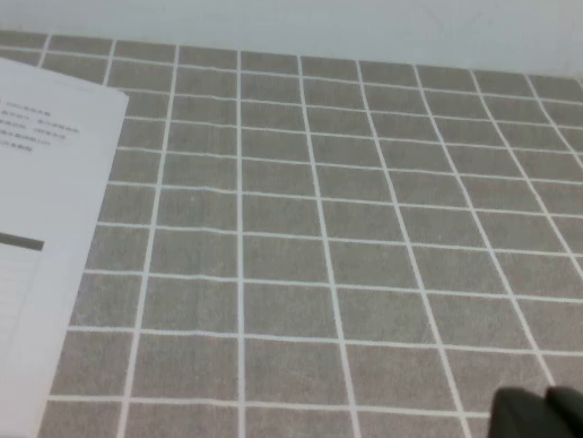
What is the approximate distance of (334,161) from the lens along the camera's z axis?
0.452 metres

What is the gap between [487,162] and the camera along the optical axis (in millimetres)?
481

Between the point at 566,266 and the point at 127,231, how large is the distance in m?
0.252

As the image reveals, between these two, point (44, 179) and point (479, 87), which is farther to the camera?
point (479, 87)

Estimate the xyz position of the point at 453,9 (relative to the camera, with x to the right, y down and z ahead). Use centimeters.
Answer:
(12.5, -16.1, 54.9)

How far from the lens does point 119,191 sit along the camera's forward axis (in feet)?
1.278

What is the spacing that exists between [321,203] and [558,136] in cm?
21.8

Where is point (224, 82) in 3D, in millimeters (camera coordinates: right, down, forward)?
(-49, -100, 507)

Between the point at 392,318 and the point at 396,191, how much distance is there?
4.40 inches

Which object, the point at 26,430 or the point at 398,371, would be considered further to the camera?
the point at 398,371

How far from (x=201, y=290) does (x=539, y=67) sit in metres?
0.392

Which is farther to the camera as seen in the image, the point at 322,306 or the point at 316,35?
the point at 316,35

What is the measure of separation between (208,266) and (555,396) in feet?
0.850

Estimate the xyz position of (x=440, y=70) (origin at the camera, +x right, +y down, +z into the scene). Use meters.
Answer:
(0.122, -0.121, 0.577)

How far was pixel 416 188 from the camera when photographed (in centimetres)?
44.2

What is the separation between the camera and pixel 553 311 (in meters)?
0.374

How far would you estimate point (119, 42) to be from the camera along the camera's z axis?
53.1 centimetres

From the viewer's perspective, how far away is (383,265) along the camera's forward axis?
0.379m

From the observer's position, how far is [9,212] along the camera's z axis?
13.87 inches

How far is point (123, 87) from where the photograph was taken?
0.483m

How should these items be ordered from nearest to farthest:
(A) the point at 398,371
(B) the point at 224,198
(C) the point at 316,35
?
(A) the point at 398,371
(B) the point at 224,198
(C) the point at 316,35

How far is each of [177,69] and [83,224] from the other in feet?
0.618

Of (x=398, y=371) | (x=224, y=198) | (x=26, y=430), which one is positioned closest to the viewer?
(x=26, y=430)
